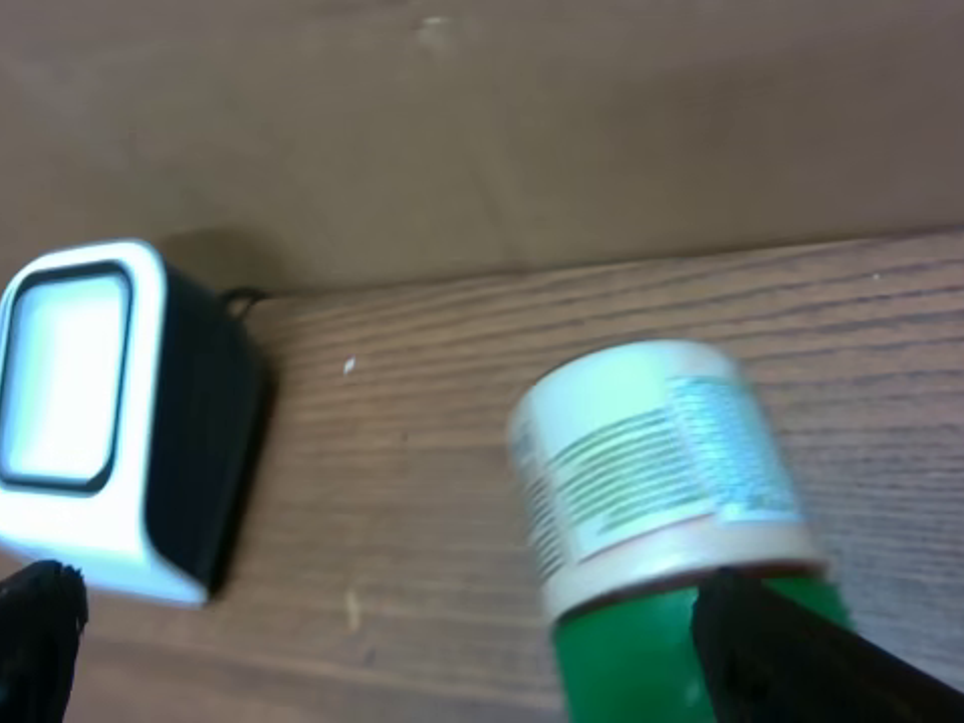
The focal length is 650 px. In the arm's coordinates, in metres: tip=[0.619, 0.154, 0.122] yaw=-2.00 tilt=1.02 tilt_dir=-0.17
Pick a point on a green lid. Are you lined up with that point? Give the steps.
Green lid: at (623, 645)
Spot straight below the gripper: (564, 677)
Offset right in the image ≈ 0.024 m
Offset up in the image ≈ 0.000 m
Image right, in the arm's axes = (cos(yaw), sin(yaw)) = (cos(-2.00), sin(-2.00)) = (-0.416, -0.909)
Image up, in the arm's axes = (-sin(yaw), cos(yaw)) = (0.909, -0.416)
Move = offset right × image right + offset up × image up = 0.024 × (-0.416, -0.909) + 0.000 × (0.909, -0.416) = (-0.010, -0.022) m
Goal = tip + move = (0.619, 0.154) + (-0.010, -0.022) = (0.609, 0.132) m
Distance to move = √((-0.010)² + (-0.022)²) = 0.024 m
Lined up (within 0.02 m)? 0.024 ≥ 0.02, so no
